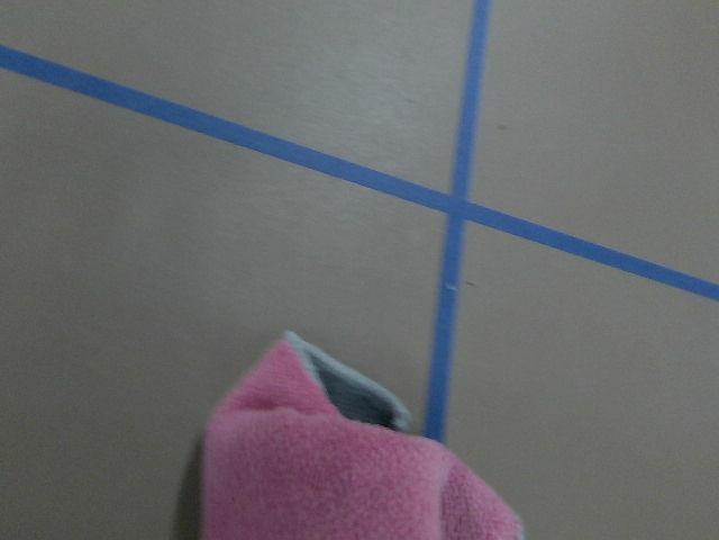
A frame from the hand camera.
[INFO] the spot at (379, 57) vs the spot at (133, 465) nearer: The spot at (133, 465).
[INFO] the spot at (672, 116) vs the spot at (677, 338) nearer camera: The spot at (677, 338).
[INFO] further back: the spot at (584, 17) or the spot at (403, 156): The spot at (584, 17).
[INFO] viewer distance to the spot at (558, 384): 254 mm.
